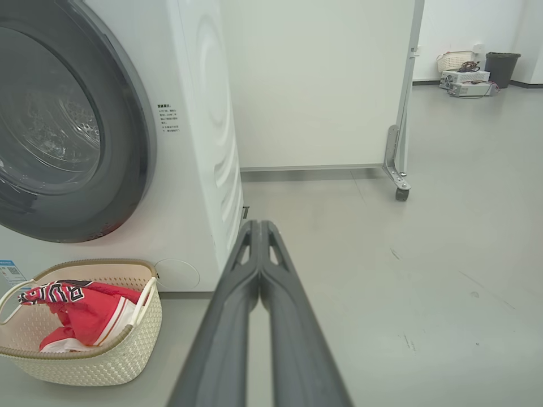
### Point (9,351) is how far from the camera (cm)? Roughly is fine. Answer in JSON.
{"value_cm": 38}

### I want to know how far point (465,361) is from the camera. Give it in cm. Roughly is fine. Answer in JSON.
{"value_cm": 51}

### what is distance of point (284,146) to the camera
Give it in cm. Roughly is fine. Answer in JSON.
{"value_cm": 105}

### What is the depth value of point (72,249) (cm)? Roughly is fine. Answer in JSON.
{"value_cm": 55}

